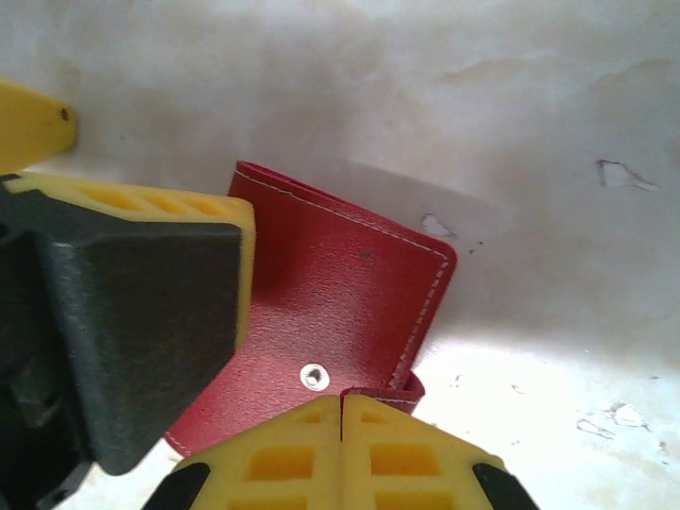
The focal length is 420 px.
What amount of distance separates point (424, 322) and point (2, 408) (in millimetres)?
103

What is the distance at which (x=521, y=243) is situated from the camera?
4.95 inches

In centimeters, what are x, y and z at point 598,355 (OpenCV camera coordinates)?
(7.8, 2.9, 12.5)

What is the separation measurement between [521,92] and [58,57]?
167 mm

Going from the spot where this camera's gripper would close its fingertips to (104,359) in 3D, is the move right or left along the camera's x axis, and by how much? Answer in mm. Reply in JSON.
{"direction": "left", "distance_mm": 39}

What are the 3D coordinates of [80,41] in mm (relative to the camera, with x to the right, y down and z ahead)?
(-97, -81, 155)

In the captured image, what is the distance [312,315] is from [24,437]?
0.079 metres

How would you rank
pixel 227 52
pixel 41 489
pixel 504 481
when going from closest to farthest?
pixel 504 481 → pixel 41 489 → pixel 227 52

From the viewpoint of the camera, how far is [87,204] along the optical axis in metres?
0.069

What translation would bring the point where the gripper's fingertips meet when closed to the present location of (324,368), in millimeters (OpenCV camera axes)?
(-6, 1, 45)

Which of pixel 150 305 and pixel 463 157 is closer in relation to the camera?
pixel 150 305

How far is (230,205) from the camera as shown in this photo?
109 millimetres

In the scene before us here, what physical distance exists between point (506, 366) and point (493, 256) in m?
0.036

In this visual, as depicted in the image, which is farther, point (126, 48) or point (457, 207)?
point (126, 48)

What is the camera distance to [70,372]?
7.1 cm

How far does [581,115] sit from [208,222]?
0.104 meters

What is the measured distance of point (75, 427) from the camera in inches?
3.12

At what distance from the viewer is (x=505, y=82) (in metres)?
0.119

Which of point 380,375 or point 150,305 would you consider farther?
point 380,375

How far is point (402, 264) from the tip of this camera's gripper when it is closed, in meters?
0.052

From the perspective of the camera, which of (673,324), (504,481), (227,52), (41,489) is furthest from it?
(227,52)

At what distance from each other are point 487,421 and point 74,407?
0.388 ft

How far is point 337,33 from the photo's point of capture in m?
0.130

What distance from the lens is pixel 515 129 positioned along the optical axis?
121 mm

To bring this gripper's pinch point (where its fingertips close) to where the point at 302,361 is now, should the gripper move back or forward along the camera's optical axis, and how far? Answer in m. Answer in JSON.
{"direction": "forward", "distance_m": 0.046}

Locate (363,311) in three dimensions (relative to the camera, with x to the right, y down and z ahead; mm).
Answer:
(8, 17, 133)

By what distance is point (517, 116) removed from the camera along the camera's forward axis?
120 millimetres
